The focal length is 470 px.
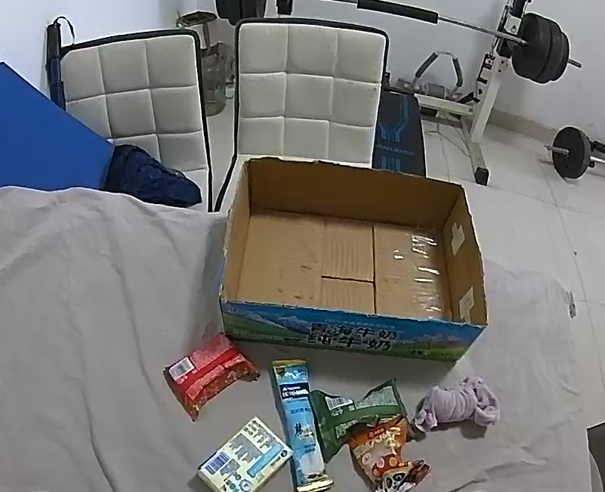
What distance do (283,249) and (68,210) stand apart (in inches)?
15.18

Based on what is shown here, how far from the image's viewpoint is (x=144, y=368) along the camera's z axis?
1.864 feet

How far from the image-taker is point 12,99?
0.842m

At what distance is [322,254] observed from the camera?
72.5 centimetres

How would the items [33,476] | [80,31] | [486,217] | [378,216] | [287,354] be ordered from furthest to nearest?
[486,217], [80,31], [378,216], [287,354], [33,476]

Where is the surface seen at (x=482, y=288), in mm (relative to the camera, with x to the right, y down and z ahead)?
(240, 47, 589)

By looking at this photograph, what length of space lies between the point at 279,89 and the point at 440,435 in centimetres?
99.5

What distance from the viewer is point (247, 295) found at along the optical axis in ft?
2.162

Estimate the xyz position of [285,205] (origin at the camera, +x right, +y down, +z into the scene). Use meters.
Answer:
(-0.027, -0.067, 0.756)

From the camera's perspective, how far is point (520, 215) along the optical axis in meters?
1.954

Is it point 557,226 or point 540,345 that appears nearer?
point 540,345

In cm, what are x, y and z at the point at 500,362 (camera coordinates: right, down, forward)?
(29.6, 15.7, 62.9)

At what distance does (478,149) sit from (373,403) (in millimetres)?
1965

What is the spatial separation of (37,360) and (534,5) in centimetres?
246.0

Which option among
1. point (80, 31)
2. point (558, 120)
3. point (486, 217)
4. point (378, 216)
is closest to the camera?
point (378, 216)

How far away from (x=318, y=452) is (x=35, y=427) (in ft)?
1.205

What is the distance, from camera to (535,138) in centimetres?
247.2

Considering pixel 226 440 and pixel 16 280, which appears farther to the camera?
pixel 16 280

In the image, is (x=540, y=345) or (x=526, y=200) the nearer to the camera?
(x=540, y=345)

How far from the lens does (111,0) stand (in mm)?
1298

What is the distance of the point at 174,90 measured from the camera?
45.41 inches

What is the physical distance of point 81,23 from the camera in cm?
114.7

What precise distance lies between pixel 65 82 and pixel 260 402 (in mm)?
1002
